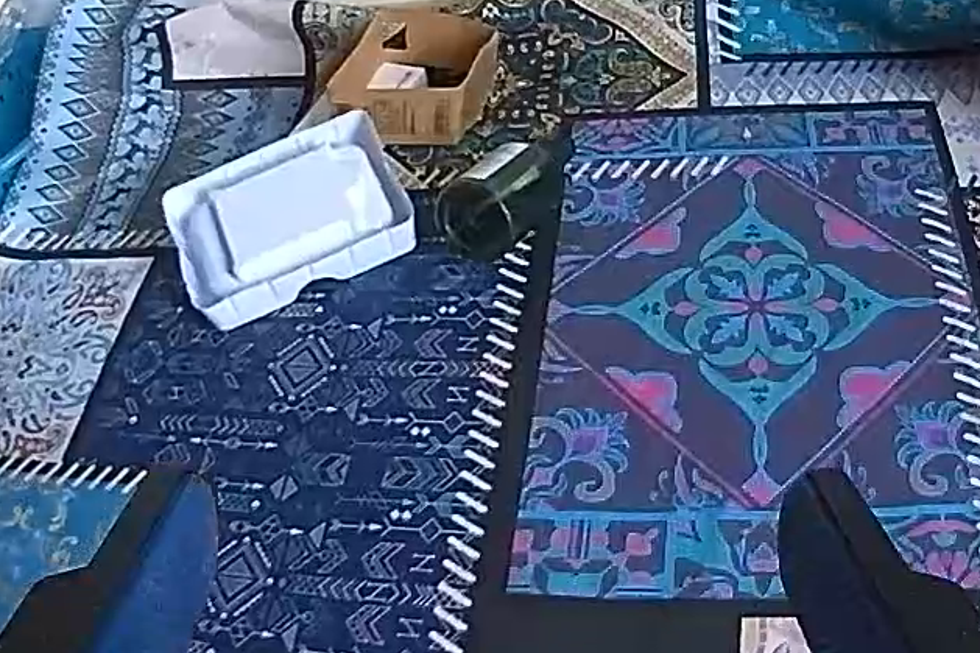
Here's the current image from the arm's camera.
The patterned cloth seen at (764, 306) has a depth from the camera of 0.405 m.
From the viewpoint of this photo, the white foam tray seen at (304, 208) is 0.455 m away.
Lengthwise, the white foam tray seen at (304, 208) comes in at around 0.115 m.
